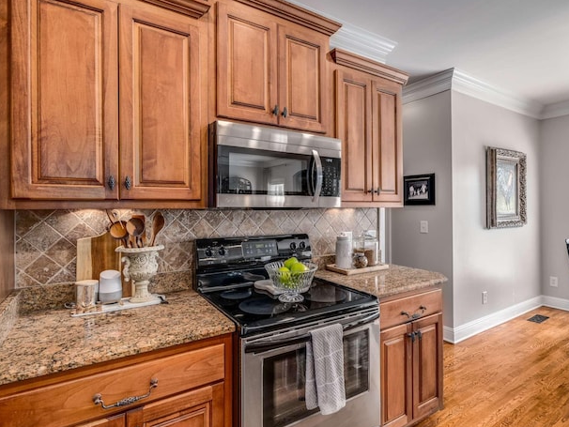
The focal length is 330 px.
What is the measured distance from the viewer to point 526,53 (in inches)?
116

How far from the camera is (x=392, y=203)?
241 centimetres

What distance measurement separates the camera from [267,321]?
134cm

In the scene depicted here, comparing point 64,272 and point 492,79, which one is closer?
point 64,272

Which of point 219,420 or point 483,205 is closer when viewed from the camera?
point 219,420

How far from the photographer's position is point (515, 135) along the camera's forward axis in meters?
4.12

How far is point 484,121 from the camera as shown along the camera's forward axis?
12.1 feet

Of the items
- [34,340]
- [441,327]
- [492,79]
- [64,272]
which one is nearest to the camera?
[34,340]

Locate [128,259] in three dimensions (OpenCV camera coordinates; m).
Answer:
(-0.75, 0.22, 1.55)

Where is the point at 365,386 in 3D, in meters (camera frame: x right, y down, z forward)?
(0.41, 0.87, 1.66)

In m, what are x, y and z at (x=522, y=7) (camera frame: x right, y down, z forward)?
(1.60, -1.39, 2.23)

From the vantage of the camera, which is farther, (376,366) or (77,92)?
(376,366)

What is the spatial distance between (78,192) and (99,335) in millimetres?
569

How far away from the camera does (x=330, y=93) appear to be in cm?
206

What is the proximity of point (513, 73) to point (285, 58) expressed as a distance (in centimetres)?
285

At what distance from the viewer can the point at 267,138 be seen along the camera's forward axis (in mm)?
1694

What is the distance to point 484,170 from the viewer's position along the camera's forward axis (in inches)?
144

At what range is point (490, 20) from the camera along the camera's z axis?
7.79ft

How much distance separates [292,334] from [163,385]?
526 mm

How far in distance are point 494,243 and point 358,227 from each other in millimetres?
2146

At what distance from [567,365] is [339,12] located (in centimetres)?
345

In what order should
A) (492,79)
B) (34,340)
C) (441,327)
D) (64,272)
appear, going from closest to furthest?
(34,340)
(64,272)
(441,327)
(492,79)

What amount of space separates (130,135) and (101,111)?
0.14 metres
